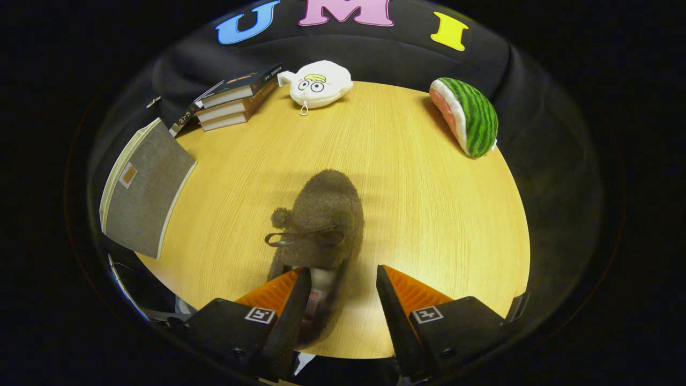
Q1. Tell me how far into the scene the spot at pixel (x=221, y=254) sits, measured from the camera. A rough figure will do.
A1. Roughly 21 cm.

Q2. Tell me the distance between the spot at pixel (x=221, y=254) and the table at (x=429, y=214). A rough figure will do.
A2. Roughly 33 cm.

Q3. Looking at this photo, what's the depth of the spot at pixel (x=408, y=305)? A rough figure will do.
A3. Roughly 8 cm.

Q4. distance camera the table at (x=429, y=214)
A rough figure will do.
A4. Roughly 25 cm.

Q5. Pick the nearer of the spot at pixel (x=267, y=87) and the spot at pixel (x=242, y=99).
A5. The spot at pixel (x=242, y=99).

Q6. Depth estimate for the spot at pixel (x=215, y=170), please. A rough figure will do.
A6. Roughly 29 cm.

Q7. Distance between the spot at pixel (x=408, y=305) and the spot at pixel (x=215, y=170) please
A rough figure will do.
A7. Roughly 40 cm.

Q8. Please report the distance between the lens and the spot at pixel (x=450, y=200). A rough figure will do.
A8. Roughly 26 cm.

